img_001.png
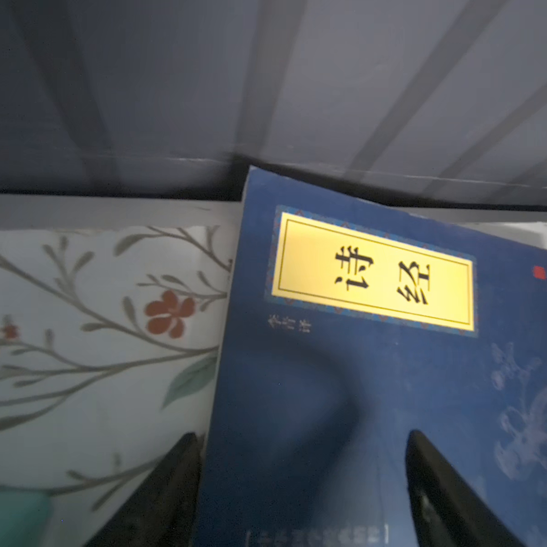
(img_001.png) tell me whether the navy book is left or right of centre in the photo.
right
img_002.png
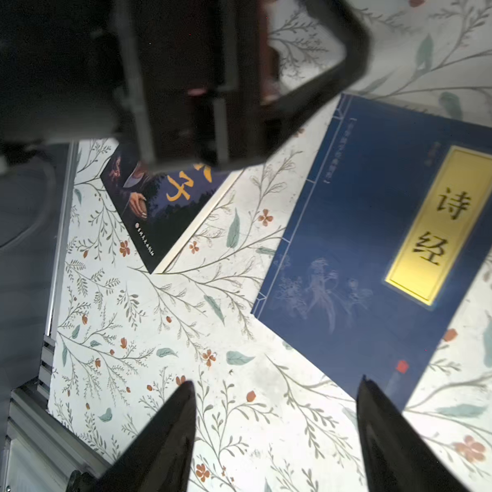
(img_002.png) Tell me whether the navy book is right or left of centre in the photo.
right
